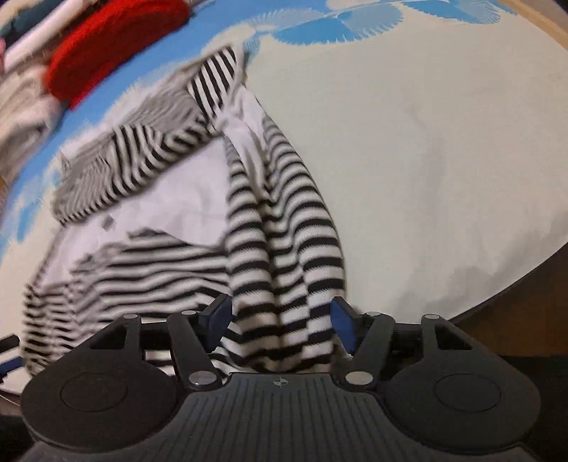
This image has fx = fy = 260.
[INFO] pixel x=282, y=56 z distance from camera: 350 mm
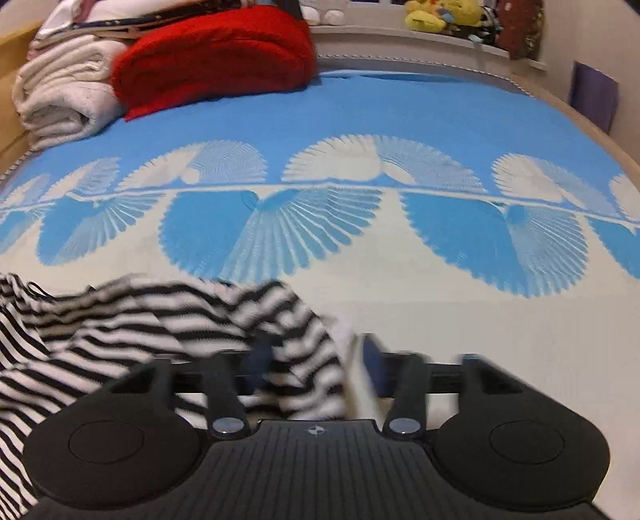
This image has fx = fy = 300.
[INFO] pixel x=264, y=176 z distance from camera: 377 mm
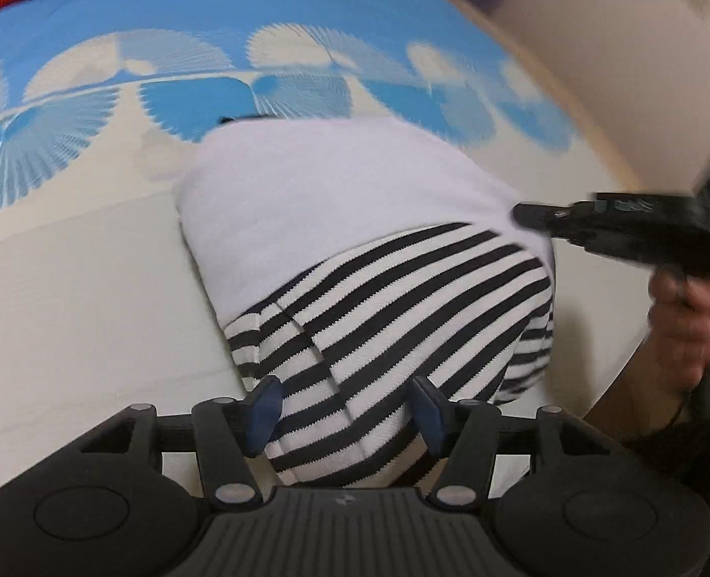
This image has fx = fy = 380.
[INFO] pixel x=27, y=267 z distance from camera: 204 mm
